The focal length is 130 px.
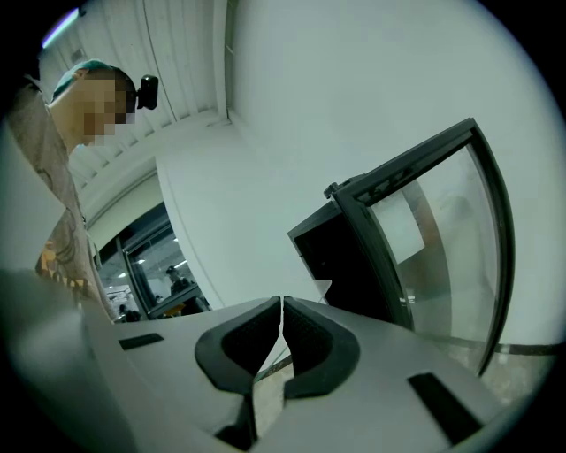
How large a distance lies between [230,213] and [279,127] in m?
0.817

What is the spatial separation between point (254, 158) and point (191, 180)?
0.668 meters

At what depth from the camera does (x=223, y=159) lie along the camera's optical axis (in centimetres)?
122.6

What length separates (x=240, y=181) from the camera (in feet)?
3.944

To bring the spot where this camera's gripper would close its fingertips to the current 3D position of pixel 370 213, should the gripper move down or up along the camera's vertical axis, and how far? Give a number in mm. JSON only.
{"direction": "up", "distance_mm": 74}

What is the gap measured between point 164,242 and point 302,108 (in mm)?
1768

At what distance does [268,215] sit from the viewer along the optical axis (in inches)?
46.41

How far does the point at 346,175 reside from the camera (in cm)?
68.8

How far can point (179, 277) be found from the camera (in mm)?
1166

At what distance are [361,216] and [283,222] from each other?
1.032 m

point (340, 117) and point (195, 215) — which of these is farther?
point (195, 215)

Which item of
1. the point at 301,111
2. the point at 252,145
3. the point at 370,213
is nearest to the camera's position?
the point at 370,213

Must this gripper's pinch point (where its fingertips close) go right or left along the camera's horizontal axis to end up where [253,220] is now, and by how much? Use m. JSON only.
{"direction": "left", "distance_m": 0.253}

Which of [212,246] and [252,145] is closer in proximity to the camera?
[212,246]

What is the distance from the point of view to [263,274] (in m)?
1.068

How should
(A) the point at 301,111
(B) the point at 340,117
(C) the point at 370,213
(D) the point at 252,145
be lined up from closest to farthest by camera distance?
(C) the point at 370,213
(B) the point at 340,117
(A) the point at 301,111
(D) the point at 252,145

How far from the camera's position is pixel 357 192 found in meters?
0.161

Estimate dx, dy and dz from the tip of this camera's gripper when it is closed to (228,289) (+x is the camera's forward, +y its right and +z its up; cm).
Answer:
(87.5, -43.4, -44.1)

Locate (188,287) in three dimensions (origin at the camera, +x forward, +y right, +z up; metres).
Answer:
(1.132, -0.961, -0.595)

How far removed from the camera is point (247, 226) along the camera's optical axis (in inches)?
44.19

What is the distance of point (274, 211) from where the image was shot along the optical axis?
119.5 cm

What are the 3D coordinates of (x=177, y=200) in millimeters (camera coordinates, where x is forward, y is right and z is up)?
(1040, -985, 263)

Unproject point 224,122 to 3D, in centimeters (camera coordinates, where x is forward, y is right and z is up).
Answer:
(134.9, -74.7, 134.3)

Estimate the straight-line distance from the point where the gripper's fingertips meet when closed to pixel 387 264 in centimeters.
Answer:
16.1

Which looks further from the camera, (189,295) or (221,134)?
(221,134)

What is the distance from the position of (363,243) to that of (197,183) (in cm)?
140.1

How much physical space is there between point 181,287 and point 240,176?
1.303 m
